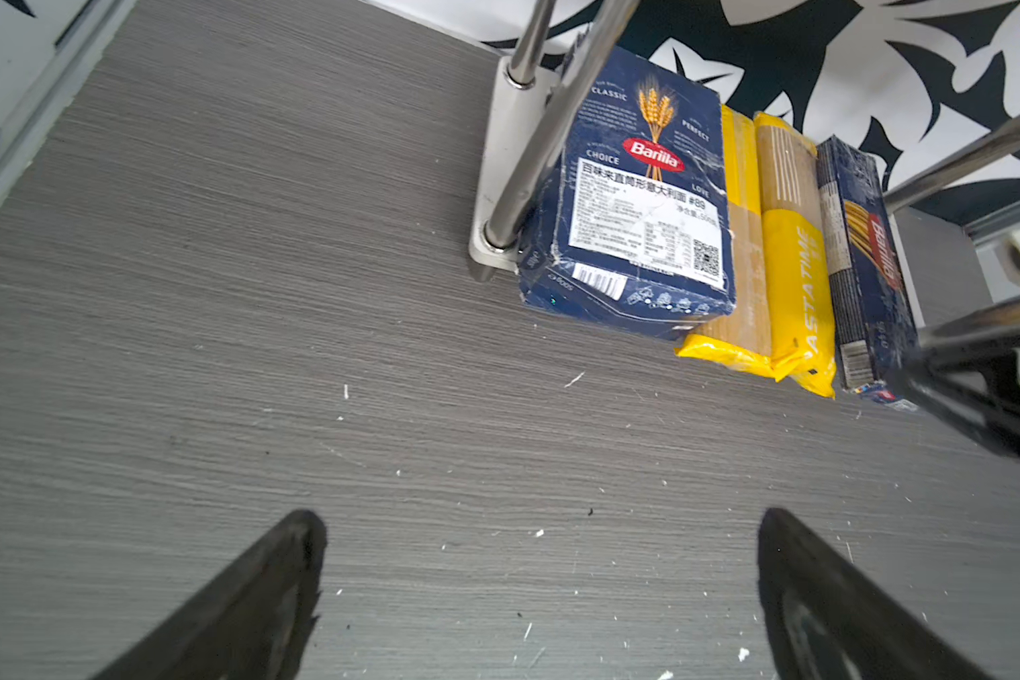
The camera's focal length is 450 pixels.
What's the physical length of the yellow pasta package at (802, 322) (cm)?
About 26.6 cm.
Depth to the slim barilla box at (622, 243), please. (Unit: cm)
About 30.0 cm.
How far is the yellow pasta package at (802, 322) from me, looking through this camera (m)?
About 0.378 m.
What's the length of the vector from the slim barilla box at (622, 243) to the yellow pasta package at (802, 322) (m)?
About 0.192 m.
